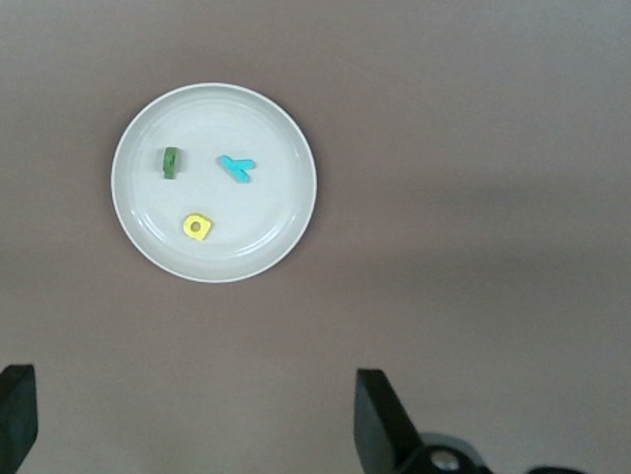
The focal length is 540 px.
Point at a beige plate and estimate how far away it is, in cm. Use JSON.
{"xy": [268, 230], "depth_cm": 55.3}
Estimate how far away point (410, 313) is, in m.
0.574
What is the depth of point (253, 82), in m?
0.526
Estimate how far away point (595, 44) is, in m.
0.506
